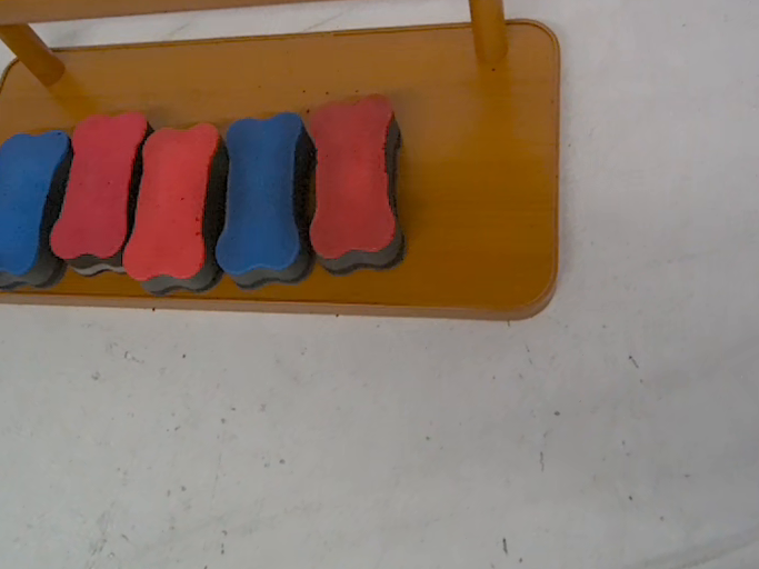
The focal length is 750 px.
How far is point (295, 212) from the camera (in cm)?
31.1
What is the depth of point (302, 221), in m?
0.319
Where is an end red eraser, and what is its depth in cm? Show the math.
Position in the image: (89, 233)
Endpoints: (82, 272), (113, 116)
Apparent size = √((113 − 82)² + (272 − 116)²) = 159 px
Actual size ≈ 7.2 cm
Distance from the camera = focal length × actual size / apparent size = 750 × 7.2 / 159 = 34.0 cm
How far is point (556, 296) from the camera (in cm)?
30.5
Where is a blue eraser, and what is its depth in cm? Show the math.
Position in the image: (8, 257)
Endpoints: (14, 287), (24, 134)
Apparent size = √((24 − 14)² + (287 − 134)²) = 153 px
Actual size ≈ 7.4 cm
Distance from the camera = focal length × actual size / apparent size = 750 × 7.4 / 153 = 36.3 cm
